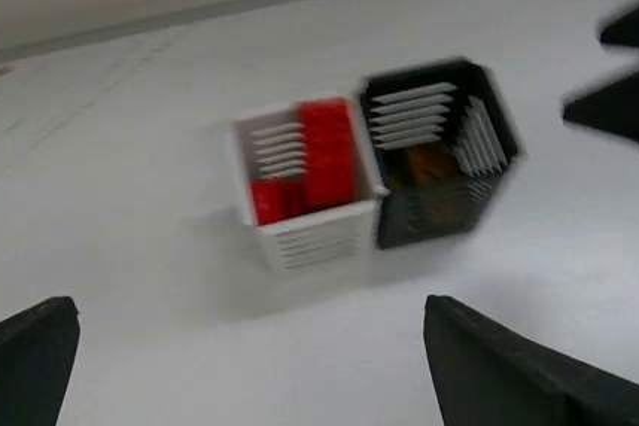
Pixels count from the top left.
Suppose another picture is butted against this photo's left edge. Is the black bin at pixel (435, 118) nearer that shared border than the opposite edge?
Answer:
no
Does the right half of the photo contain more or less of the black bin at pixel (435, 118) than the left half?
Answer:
more
